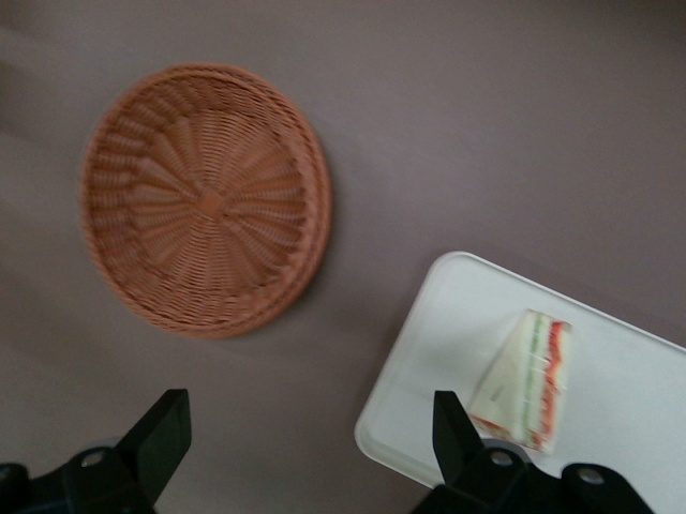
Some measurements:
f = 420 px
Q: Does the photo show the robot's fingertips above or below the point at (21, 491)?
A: The robot's fingertips appear above the point at (21, 491) in the photo.
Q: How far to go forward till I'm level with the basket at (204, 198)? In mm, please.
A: Estimated 341 mm.
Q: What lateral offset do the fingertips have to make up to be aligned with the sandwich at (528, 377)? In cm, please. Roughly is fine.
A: 21 cm right, more or less.
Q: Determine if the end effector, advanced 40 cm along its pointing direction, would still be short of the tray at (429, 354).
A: no
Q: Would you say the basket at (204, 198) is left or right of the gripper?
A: I'd say left.
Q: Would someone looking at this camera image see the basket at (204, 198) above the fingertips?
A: Yes.
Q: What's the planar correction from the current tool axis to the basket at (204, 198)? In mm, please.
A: It's 152 mm left and 72 mm up in the gripper's frame.
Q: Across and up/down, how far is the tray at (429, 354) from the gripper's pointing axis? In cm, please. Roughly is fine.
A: Aligning the claw with the tray at (429, 354) in the gripper frame takes 11 cm right and 10 cm down.
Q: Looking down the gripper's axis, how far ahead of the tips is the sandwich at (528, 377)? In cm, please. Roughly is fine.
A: Around 26 cm forward.
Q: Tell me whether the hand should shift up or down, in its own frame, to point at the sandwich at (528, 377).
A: The gripper should go down.
